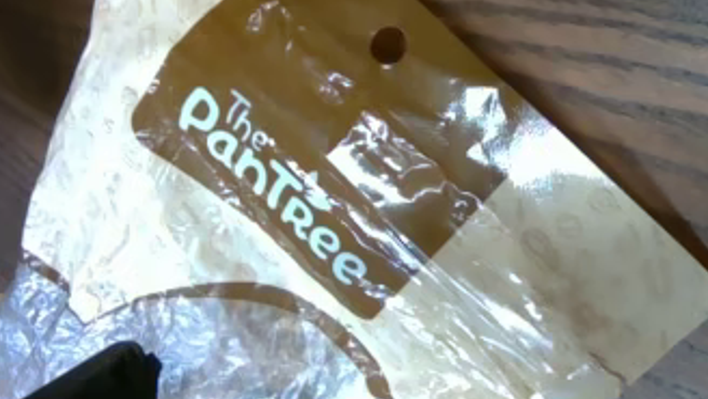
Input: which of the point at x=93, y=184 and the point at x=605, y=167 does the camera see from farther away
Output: the point at x=93, y=184
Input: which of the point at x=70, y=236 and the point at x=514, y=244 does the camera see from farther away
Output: the point at x=70, y=236
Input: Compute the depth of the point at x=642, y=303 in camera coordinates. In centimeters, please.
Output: 12.5 centimeters
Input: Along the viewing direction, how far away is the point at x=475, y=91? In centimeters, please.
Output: 13.1 centimeters
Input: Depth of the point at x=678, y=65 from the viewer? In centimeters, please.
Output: 11.4 centimeters
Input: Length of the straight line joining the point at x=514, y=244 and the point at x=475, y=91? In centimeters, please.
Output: 3.0 centimeters
